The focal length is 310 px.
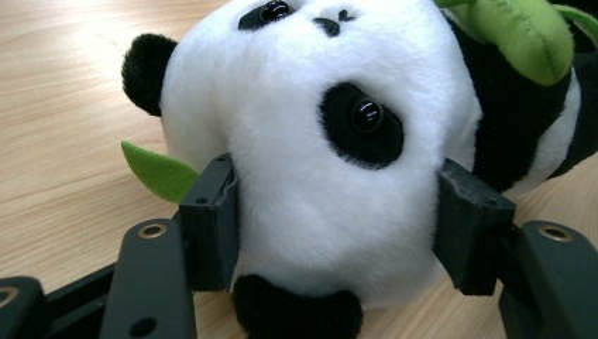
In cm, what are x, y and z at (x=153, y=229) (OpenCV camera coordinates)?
(-3.3, 1.3, 6.9)

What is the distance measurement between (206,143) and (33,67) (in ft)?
0.562

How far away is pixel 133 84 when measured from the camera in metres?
0.104

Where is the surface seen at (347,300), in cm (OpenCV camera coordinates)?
(1.2, 3.3, 7.8)

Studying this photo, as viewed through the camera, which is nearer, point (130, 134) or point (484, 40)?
point (484, 40)

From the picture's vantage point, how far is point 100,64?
0.202 meters

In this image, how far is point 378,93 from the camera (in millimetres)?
73

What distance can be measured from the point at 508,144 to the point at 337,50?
0.067 m

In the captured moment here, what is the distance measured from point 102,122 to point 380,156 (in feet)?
0.550

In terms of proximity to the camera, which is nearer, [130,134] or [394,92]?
[394,92]

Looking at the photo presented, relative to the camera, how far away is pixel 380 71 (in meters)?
0.072

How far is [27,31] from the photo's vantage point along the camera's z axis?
0.672ft

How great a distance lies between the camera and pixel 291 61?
0.071 metres

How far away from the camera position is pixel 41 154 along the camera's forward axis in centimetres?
15.4

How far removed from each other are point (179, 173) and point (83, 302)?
2.12 inches

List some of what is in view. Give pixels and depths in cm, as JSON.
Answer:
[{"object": "black-and-white plush panda", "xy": [332, 141], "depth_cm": 7.3}, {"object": "green plush bamboo sprig", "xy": [525, 34], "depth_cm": 9.0}]

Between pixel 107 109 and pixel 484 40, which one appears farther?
pixel 107 109

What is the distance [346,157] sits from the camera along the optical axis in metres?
0.073
